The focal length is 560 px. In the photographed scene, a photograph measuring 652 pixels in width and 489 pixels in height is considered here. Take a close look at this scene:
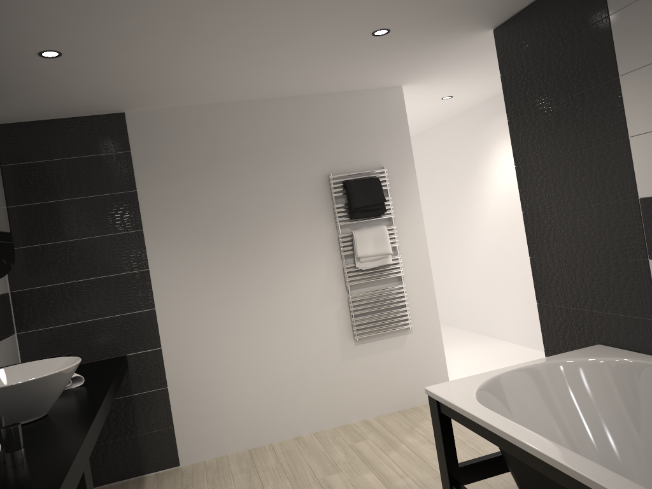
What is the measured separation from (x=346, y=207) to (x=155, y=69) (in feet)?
5.78

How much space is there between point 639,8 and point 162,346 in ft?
11.3

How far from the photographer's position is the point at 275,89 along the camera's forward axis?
158 inches

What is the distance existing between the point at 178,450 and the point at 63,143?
2.27 m

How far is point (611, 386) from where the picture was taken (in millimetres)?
2637

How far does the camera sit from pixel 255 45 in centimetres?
305

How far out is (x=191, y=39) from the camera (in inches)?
111

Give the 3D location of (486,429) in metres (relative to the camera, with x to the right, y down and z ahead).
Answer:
(0.62, 0.79, 2.18)

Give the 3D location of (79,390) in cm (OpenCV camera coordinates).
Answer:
(-131, 88, 300)

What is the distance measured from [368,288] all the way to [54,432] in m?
2.56

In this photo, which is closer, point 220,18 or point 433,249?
point 220,18

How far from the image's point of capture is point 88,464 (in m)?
2.15

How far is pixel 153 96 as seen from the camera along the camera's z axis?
12.2 ft

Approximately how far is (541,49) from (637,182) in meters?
0.93

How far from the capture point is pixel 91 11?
2326 millimetres

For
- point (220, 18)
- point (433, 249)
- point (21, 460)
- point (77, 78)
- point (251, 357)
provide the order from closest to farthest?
point (21, 460) < point (220, 18) < point (77, 78) < point (251, 357) < point (433, 249)

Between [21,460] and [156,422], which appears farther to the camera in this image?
[156,422]

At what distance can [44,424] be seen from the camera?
244 cm

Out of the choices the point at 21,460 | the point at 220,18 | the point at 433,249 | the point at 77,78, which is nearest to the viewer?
the point at 21,460

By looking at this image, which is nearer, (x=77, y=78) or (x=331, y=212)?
(x=77, y=78)

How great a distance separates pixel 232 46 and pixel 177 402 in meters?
2.47

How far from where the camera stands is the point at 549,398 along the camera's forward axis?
106 inches

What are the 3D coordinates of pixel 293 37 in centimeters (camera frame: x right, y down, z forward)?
(-17, -101, 302)
